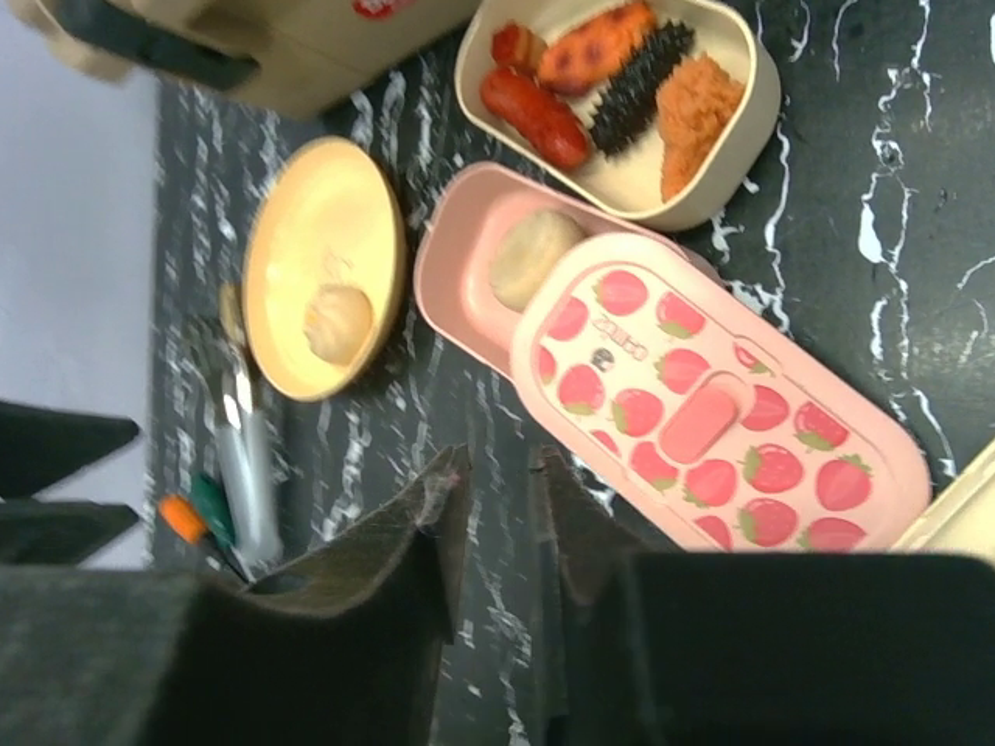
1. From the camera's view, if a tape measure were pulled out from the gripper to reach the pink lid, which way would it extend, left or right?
right
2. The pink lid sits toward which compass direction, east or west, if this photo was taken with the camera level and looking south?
west
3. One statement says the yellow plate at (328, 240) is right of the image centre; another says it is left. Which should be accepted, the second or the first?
the second
